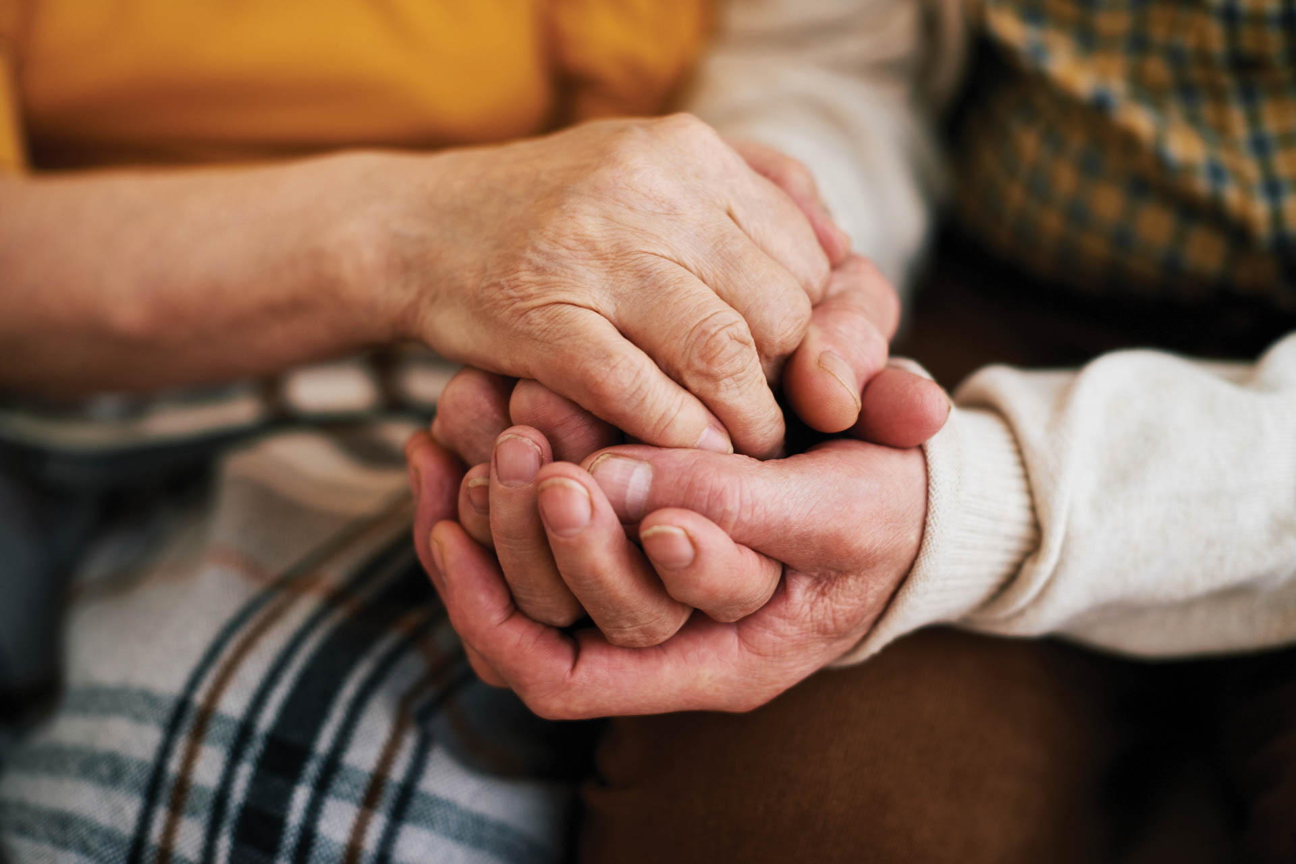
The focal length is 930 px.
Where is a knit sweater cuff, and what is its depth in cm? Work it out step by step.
Position in the image: (962, 530)
Edges: (856, 662), (1006, 423)
Apparent size = sqrt((1006 - 856)^2 + (662 - 423)^2) = 282 px
True size: about 7.8 cm
Depth = focal length * true size / apparent size = 930 * 7.8 / 282 = 25.7 cm
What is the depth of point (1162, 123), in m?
0.329
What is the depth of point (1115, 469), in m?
0.262
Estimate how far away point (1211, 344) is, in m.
0.353
